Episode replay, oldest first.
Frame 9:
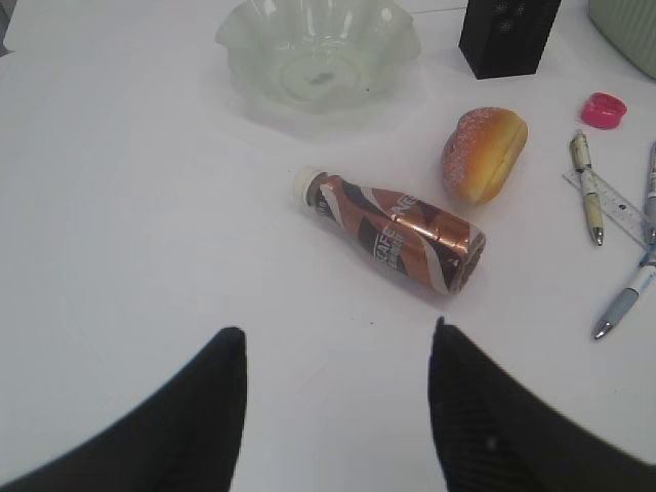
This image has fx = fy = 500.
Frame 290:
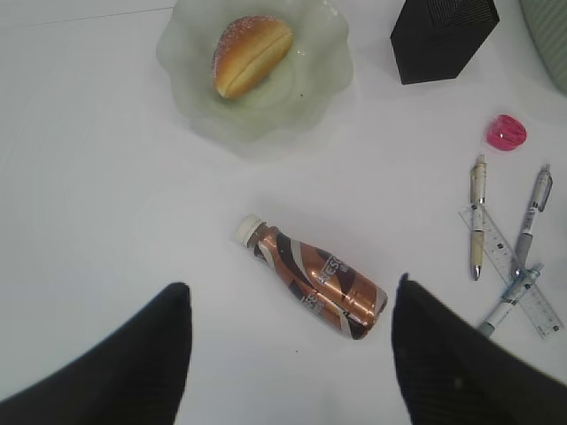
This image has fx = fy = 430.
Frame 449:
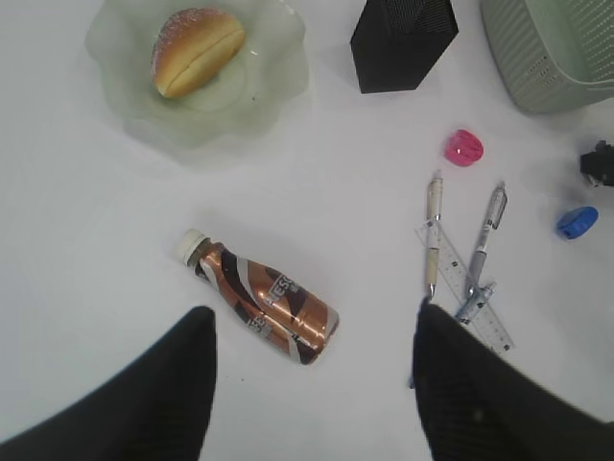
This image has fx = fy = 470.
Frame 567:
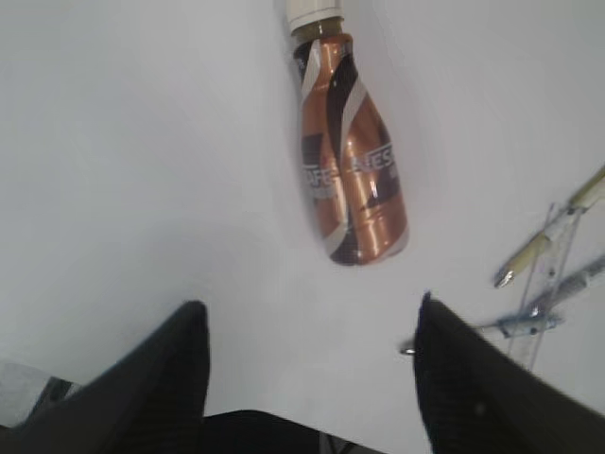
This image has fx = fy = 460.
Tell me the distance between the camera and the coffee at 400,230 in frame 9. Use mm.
381
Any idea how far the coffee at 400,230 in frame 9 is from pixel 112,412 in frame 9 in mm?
241
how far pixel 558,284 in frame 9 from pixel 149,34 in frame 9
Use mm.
559
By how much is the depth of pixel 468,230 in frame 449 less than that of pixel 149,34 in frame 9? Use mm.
113
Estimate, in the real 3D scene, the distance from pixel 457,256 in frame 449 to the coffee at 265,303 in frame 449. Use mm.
226
